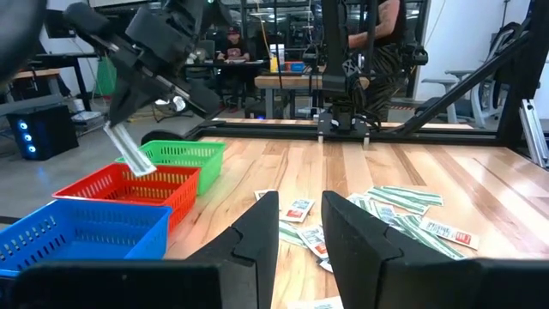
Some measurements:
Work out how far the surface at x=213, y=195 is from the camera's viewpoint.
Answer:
The distance from the camera to the surface at x=213, y=195 comes out to 17.7 inches.
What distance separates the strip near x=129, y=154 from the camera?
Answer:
Looking through the camera, the strip near x=129, y=154 is about 13.1 inches away.
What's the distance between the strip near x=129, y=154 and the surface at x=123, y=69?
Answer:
The estimated distance from the surface at x=123, y=69 to the strip near x=129, y=154 is 3.8 inches.
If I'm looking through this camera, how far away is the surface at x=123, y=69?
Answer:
The surface at x=123, y=69 has a depth from the camera of 12.4 inches.
